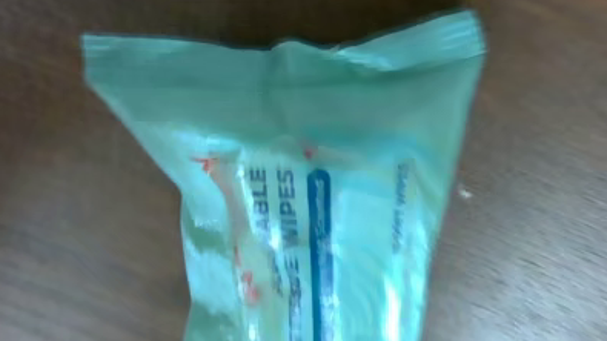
**Nearer to camera: the spot at (217,20), or the spot at (323,157)?**
the spot at (323,157)

**depth of the spot at (457,19)
Report lengths in millimeters.**
approx. 106 mm

**Quick one: the spot at (6,197) or the spot at (312,269), which is farther out from the camera?**
the spot at (6,197)

**the depth at the spot at (566,63) (millimeters)?**
approx. 111 mm

**What's the distance to the spot at (552,140) from the camera position (millimeters)?**
approx. 119 mm

